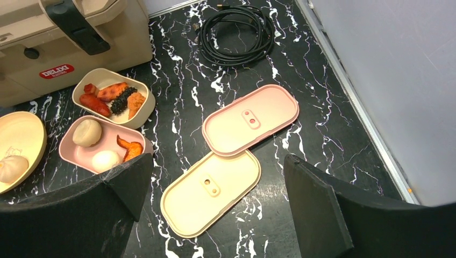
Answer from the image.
Q1. If the white egg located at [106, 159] stays put, does the gripper need to shift left to align with it?
A. No B. Yes
A1. B.

Q2. If you use the white egg as a reference, is the pink lid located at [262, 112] on the left or the right in the photo?
A. left B. right
A2. B.

